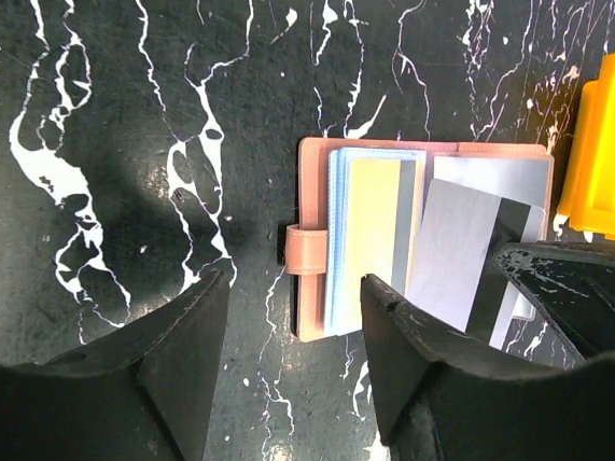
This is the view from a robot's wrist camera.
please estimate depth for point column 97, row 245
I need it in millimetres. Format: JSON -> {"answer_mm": 163}
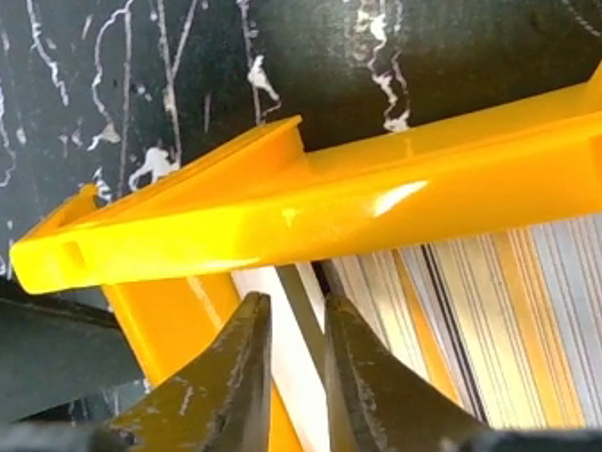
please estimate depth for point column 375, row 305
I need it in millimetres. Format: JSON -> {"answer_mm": 180}
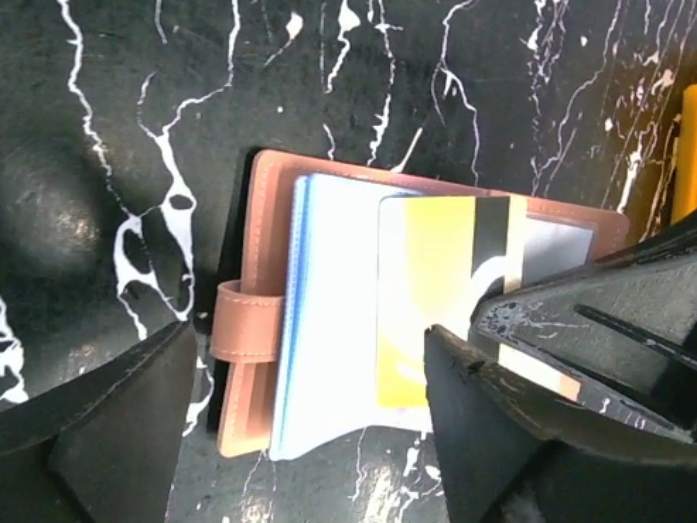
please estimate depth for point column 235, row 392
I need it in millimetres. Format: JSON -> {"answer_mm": 179}
